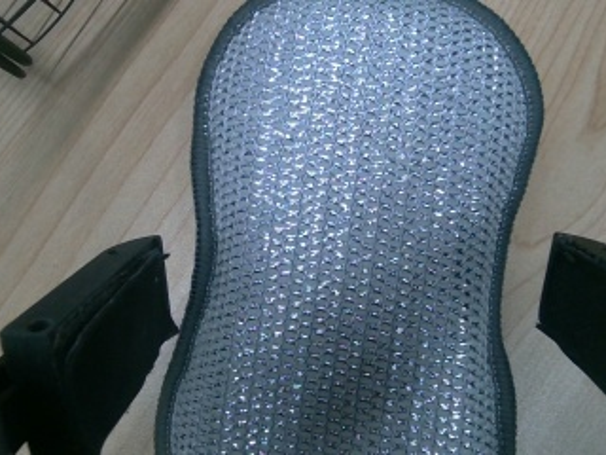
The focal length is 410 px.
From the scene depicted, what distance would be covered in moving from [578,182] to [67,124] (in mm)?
163

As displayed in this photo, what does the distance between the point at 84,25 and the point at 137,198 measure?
6.0 centimetres

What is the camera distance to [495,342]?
111mm

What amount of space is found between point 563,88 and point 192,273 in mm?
130

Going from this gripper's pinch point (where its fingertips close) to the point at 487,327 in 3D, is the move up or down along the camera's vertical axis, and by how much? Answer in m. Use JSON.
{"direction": "down", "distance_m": 0.019}

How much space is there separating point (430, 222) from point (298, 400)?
2.38 inches

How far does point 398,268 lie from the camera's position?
112 mm

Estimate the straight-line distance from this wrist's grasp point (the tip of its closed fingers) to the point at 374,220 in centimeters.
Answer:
1.2

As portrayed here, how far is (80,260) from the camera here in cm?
13.3

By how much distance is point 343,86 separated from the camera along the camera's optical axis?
0.377 feet

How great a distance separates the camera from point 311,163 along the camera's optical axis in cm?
11.4

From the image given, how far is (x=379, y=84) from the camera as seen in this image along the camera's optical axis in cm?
11.4

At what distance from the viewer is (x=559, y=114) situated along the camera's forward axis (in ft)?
0.409

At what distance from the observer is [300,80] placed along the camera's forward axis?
0.115m

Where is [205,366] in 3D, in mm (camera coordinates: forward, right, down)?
(116, -27, 39)

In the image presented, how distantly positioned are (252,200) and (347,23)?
57 mm

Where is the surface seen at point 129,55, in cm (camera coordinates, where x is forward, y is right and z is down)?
(13.5, -5.6, -5.6)

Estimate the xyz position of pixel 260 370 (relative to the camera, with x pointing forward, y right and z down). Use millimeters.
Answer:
(112, -12, 39)

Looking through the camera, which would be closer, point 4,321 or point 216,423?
point 216,423

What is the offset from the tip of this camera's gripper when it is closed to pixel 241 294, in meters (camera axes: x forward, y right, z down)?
(0.001, -0.029, 0.011)

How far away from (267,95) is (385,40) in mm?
36

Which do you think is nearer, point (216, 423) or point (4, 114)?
point (216, 423)

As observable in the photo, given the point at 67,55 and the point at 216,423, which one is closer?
the point at 216,423

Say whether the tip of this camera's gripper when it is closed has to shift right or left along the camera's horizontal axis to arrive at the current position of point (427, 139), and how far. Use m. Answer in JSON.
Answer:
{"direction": "right", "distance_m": 0.023}

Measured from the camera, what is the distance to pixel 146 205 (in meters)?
0.132
